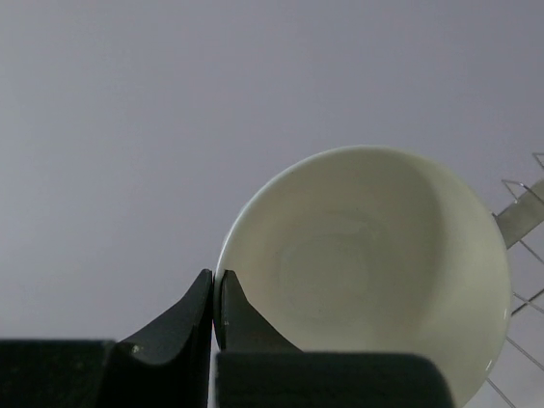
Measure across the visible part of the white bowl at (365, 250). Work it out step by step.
True size ≈ 11.3 cm
Opposite edges: (243, 209), (508, 307)
Size in the image = √((508 - 243)² + (307 - 209)²) = 283 px
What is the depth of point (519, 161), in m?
0.421
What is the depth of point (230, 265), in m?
0.154
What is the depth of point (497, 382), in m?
0.503
